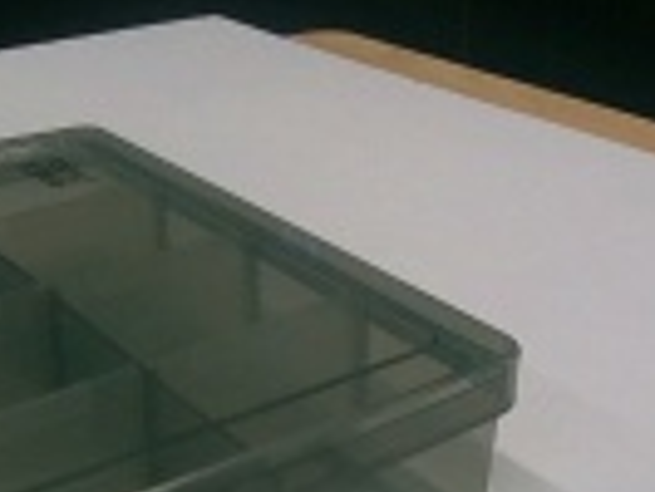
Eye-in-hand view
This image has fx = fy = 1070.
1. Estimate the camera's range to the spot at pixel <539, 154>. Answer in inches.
Depth: 19.2 inches.
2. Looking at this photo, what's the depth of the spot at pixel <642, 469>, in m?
That's 0.272 meters.
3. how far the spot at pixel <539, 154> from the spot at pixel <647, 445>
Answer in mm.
About 226 millimeters.
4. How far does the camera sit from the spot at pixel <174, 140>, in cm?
Approximately 49.5 centimeters.
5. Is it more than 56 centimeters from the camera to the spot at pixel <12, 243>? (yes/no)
no
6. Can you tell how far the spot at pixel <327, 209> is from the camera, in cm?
Its depth is about 42.2 centimeters.
